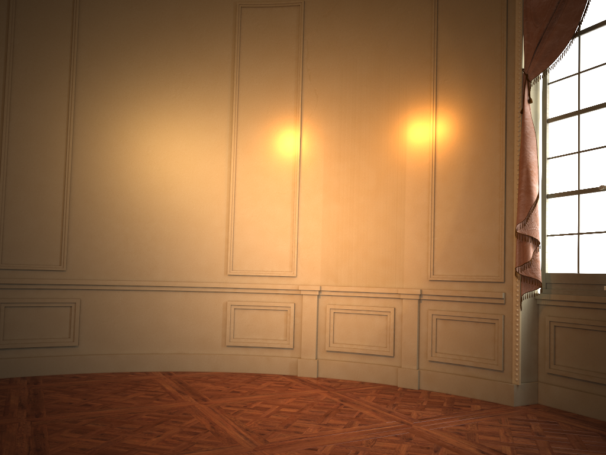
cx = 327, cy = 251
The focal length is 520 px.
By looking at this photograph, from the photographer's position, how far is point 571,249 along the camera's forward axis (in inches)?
160

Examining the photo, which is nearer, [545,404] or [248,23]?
[545,404]

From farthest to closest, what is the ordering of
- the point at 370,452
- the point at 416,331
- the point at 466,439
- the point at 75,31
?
the point at 75,31 > the point at 416,331 > the point at 466,439 > the point at 370,452

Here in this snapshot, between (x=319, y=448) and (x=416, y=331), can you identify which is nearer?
(x=319, y=448)

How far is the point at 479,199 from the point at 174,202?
9.72 feet

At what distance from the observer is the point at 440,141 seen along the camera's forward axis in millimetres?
4715

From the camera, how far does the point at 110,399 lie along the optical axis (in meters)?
4.00

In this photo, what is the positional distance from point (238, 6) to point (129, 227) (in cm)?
252

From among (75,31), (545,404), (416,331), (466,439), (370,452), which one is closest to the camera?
(370,452)

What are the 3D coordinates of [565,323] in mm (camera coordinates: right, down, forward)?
(1846, 553, 4067)

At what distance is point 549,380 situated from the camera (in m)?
4.19

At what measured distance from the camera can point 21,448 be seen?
2857 millimetres

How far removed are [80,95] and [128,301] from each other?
2049mm

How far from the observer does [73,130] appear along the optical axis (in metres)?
5.04

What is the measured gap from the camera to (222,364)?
5.24 meters

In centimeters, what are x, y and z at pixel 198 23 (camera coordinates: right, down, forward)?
(-133, -235, 541)

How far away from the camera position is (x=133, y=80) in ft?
17.2

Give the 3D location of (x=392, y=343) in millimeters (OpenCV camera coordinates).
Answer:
(597, 842, 4832)

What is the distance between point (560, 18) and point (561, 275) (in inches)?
76.7

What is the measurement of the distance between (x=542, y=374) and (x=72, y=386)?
12.8 feet

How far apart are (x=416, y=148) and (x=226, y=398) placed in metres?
2.75

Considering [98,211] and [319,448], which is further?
[98,211]

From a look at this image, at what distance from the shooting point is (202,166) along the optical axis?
5.35 metres
